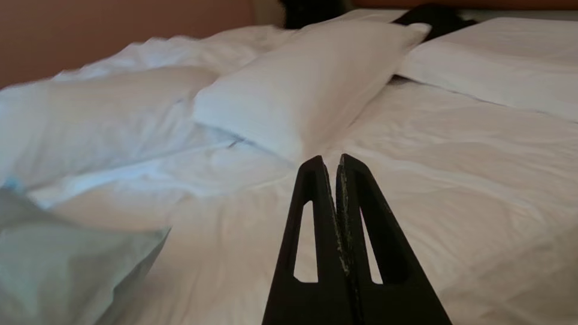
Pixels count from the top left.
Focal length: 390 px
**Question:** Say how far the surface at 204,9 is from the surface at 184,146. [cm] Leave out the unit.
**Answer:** 171.0

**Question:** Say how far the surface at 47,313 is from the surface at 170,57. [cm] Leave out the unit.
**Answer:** 119.8

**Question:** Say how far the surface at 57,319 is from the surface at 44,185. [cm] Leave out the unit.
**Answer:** 73.5

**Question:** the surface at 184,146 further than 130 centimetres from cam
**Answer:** no

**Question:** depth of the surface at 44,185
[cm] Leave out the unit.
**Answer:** 104.3

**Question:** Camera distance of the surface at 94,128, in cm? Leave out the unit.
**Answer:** 104.2

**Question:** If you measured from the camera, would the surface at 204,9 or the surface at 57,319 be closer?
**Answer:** surface at 57,319

